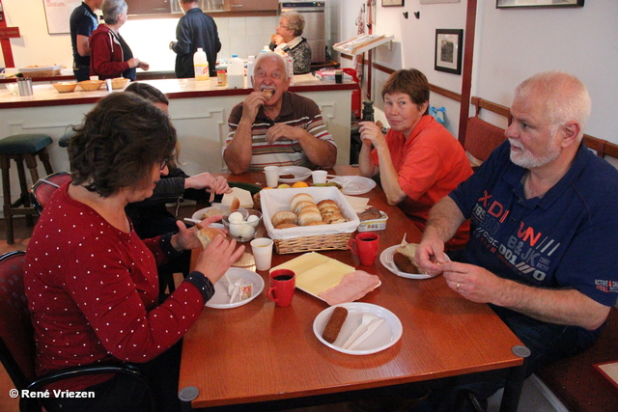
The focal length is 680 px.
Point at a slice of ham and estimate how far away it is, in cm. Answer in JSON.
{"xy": [351, 288], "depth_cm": 189.6}
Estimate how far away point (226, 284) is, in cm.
196.9
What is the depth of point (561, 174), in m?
2.002
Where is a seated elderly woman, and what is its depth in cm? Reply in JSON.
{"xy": [414, 151], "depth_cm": 257.4}
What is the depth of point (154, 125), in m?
1.720
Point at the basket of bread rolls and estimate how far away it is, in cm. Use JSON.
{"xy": [308, 219], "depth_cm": 217.2}
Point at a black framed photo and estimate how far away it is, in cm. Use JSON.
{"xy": [449, 50], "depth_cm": 403.4}
